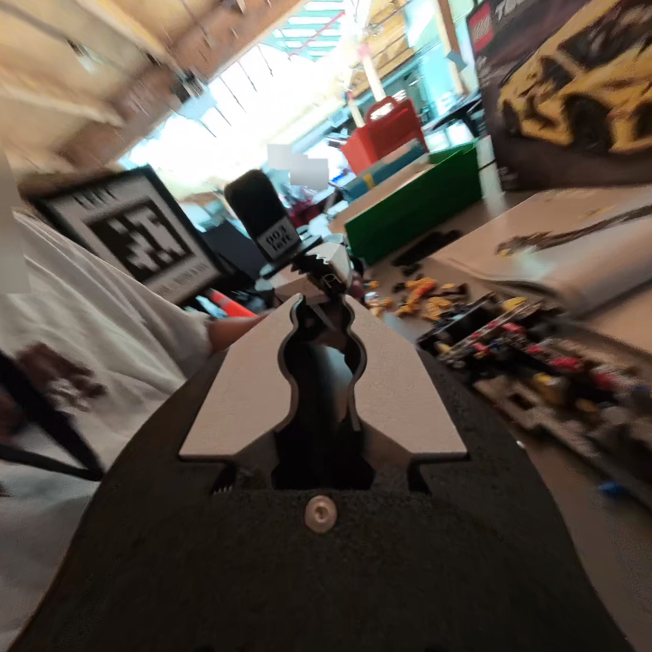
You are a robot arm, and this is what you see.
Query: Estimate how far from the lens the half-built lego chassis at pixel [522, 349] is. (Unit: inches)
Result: 7.2 in from the camera.
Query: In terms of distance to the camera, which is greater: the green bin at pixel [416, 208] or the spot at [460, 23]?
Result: The spot at [460, 23].
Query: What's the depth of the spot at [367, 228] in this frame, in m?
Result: Approximately 0.534 m.
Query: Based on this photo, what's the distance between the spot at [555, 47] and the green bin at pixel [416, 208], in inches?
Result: My estimate is 9.8 in.
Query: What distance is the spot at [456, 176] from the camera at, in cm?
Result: 50.7 cm or so.
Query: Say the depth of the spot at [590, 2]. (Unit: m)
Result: I'd estimate 0.270 m.
